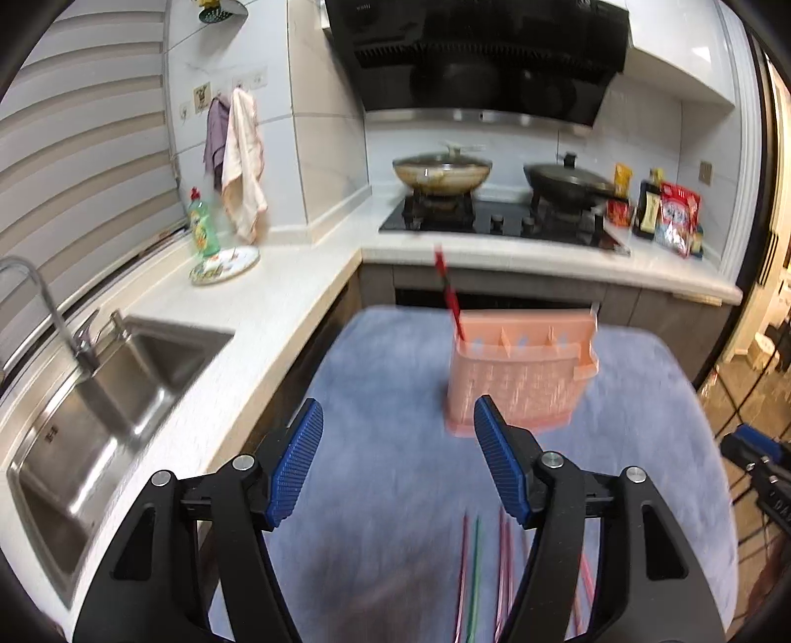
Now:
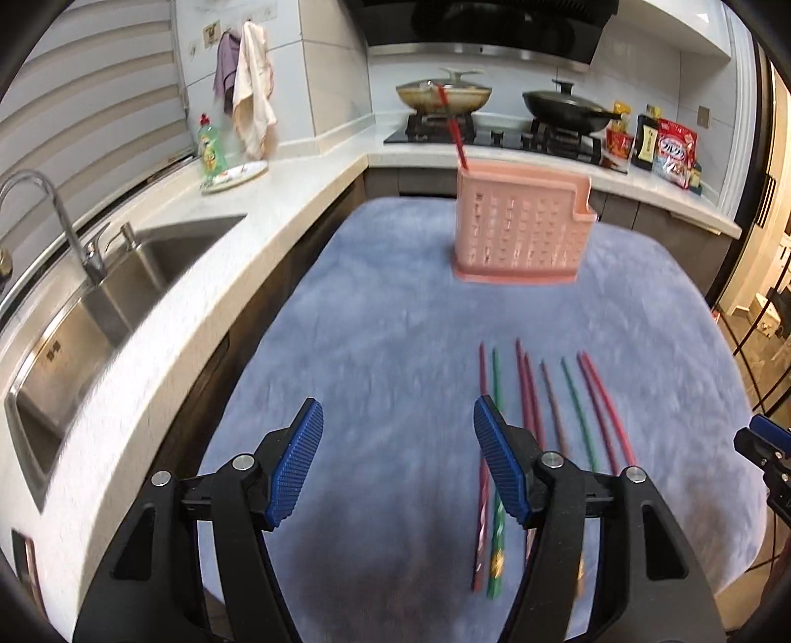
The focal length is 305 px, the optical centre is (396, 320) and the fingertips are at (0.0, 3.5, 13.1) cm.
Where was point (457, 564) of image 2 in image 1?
out of view
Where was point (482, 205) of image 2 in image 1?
[478, 372]
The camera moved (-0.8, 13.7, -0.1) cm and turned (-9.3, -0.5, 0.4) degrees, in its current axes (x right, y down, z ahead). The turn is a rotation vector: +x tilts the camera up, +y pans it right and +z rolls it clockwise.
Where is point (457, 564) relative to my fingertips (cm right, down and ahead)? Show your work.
In image 1: out of view, so can't triangulate
Depth by eye: about 16.8 cm
Right of the camera: about 4.5 cm
Down from the camera: about 18.0 cm
From the fingertips = (right, down, depth) - fingertips = (4.5, 18.0, 16.8) - (0.0, 3.5, 13.1) = (4.5, 14.5, 3.7) cm
If I closed now, would that point be between the fingertips? no
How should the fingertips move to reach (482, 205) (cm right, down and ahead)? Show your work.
In image 1: (478, 372)
Lens distortion: too large to triangulate
Depth by eye: about 31.9 cm
Right of the camera: about 9.8 cm
Down from the camera: about -13.1 cm
From the fingertips = (right, down, depth) - fingertips = (9.8, -13.1, 31.9) - (0.0, 3.5, 13.1) = (9.8, -16.6, 18.8) cm
If I closed now, would that point be between the fingertips? no
